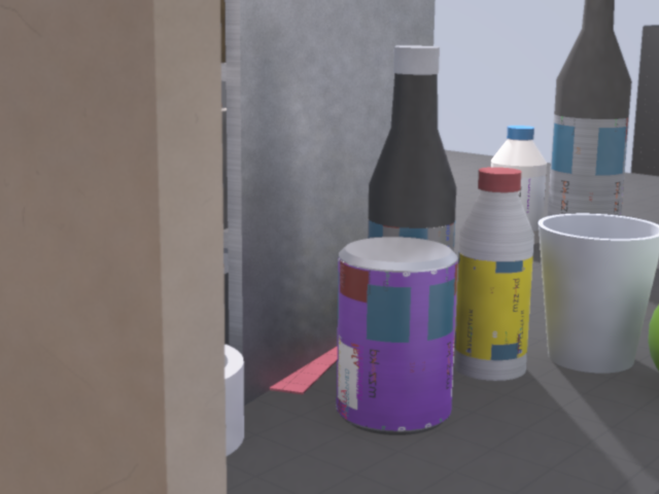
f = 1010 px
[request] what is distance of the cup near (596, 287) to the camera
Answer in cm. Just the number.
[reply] 70.5
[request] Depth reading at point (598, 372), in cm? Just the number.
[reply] 72.8
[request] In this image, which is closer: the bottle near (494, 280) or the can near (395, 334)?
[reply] can
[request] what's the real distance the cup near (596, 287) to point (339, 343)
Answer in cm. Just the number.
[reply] 19.9
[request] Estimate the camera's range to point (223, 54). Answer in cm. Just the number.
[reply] 62.4
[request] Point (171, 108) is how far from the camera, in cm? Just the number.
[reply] 23.3
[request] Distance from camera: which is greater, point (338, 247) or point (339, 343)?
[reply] point (338, 247)
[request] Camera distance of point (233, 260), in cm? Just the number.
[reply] 64.2
